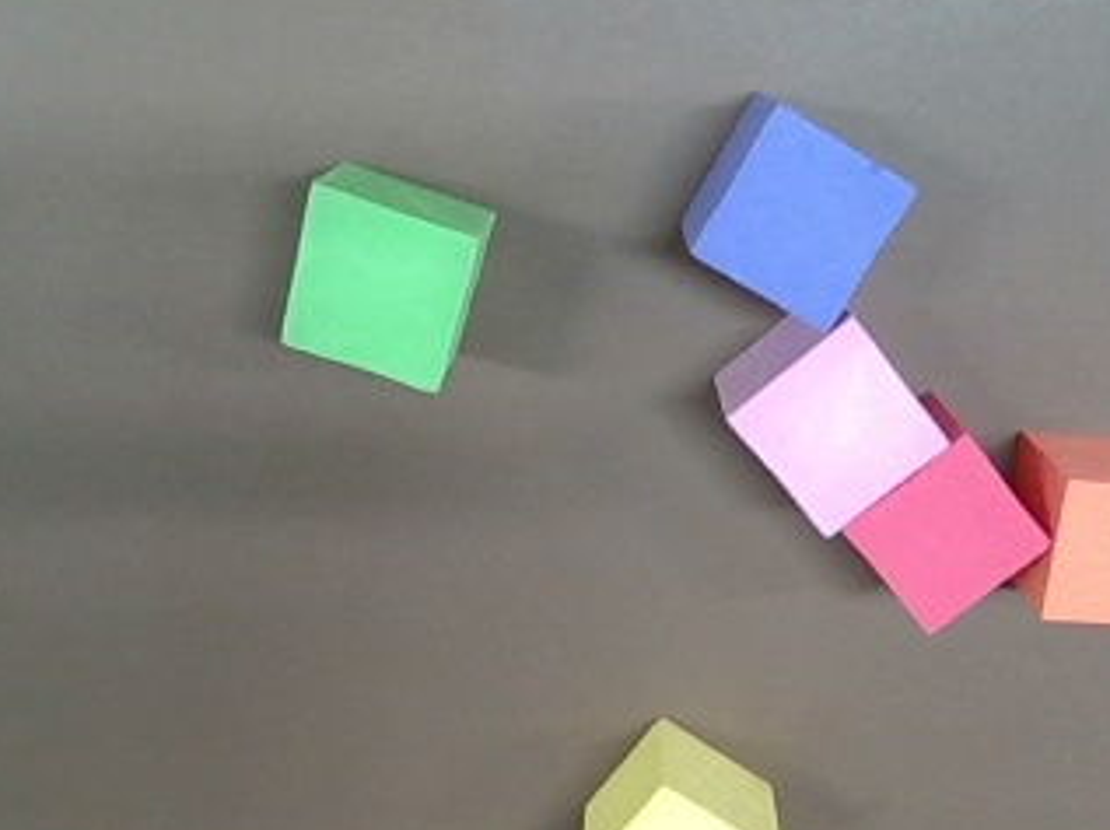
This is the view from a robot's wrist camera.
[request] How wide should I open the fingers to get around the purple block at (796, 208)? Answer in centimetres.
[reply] 6.4 centimeters
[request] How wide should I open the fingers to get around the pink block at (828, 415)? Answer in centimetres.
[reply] 5.7 centimeters
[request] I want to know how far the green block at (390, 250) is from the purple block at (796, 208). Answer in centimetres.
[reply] 14.2 centimeters
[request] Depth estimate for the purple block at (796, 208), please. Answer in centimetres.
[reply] 47.0 centimeters
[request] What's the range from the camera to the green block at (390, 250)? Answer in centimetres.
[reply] 47.1 centimeters
